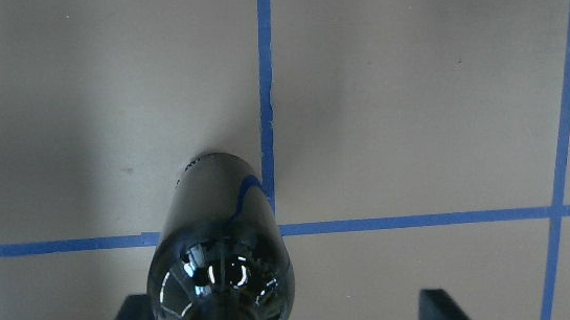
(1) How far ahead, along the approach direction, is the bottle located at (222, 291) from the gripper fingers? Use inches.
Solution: 2.0
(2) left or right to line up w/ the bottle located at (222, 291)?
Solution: left
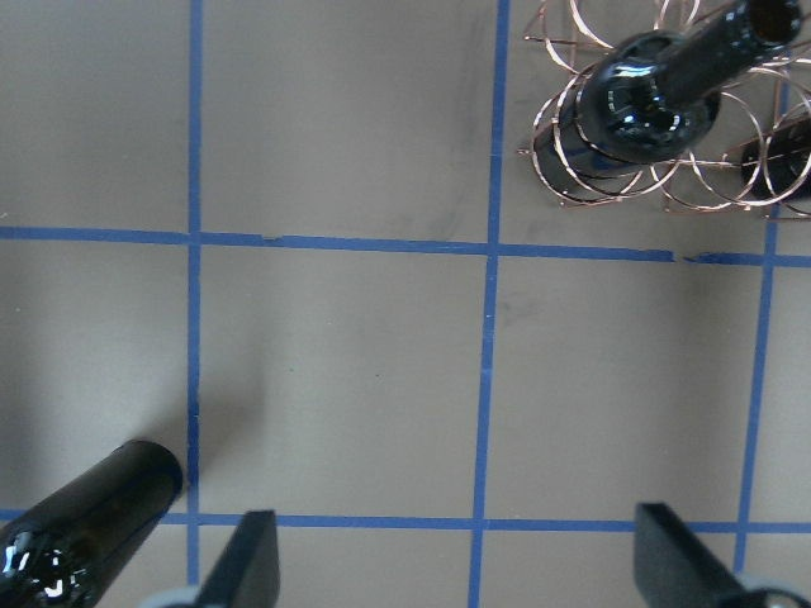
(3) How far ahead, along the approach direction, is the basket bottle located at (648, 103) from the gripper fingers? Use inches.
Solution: 6.2
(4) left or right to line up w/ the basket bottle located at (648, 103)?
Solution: right
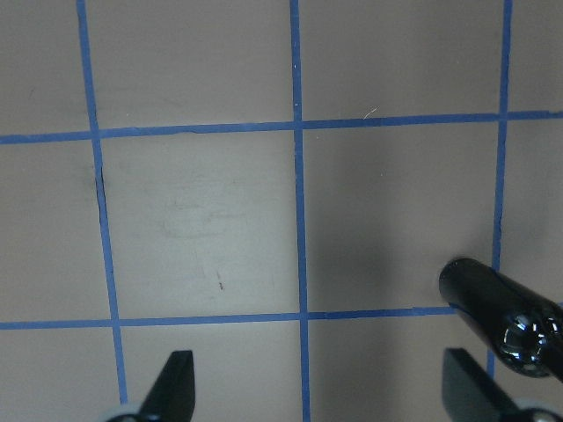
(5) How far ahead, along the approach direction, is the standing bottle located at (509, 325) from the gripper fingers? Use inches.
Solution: 7.4
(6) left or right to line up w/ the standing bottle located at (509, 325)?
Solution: right
